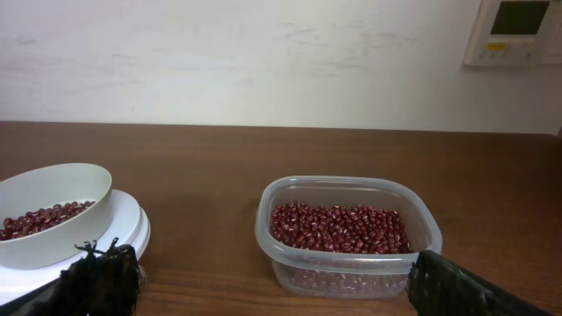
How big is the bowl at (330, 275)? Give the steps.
Real size ≈ 15.6 cm
Edge pixels: (255, 237), (441, 237)
Size in the image = 441 − 255 = 186 px
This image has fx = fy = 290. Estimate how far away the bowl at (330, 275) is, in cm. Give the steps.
Distance = focal length × real size / size in the image = 290 × 15.6 / 186 = 24.3 cm
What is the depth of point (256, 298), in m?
0.268
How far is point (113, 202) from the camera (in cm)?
32.7
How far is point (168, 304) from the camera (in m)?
0.263
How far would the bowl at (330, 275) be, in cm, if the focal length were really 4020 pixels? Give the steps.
Distance = focal length × real size / size in the image = 4020 × 15.6 / 186 = 337.2 cm
